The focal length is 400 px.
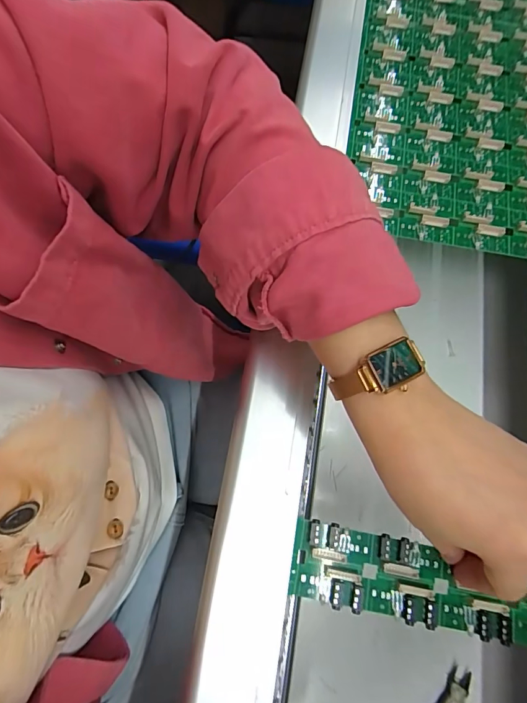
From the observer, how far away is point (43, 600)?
20.7cm

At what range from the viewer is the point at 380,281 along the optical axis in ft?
0.646

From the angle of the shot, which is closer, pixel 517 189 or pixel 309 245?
pixel 309 245

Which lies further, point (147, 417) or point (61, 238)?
point (147, 417)

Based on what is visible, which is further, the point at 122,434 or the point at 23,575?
the point at 122,434

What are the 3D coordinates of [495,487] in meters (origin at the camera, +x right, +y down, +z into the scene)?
(0.101, 0.059, 0.182)

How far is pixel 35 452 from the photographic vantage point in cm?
19.7

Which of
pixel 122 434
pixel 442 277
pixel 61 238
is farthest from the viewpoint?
pixel 442 277

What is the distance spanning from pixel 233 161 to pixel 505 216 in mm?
240

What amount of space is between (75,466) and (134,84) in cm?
18.8

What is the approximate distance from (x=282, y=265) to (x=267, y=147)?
0.059 meters

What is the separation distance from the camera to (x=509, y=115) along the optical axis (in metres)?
0.343

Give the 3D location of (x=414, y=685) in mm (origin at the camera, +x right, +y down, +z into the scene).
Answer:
(117, 258, 331)

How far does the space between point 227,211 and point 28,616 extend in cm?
22.2

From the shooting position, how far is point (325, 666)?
0.349 m

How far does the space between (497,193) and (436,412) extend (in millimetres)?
231

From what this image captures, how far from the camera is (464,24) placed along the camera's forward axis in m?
0.370

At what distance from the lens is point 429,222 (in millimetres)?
312

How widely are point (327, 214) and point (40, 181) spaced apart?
126mm

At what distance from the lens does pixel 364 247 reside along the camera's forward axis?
0.651 feet

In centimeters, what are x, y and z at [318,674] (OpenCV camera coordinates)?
(4.5, 26.2, 34.6)

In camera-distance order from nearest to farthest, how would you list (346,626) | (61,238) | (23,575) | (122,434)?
(61,238) < (23,575) < (122,434) < (346,626)

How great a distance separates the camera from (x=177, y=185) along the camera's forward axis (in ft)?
0.713
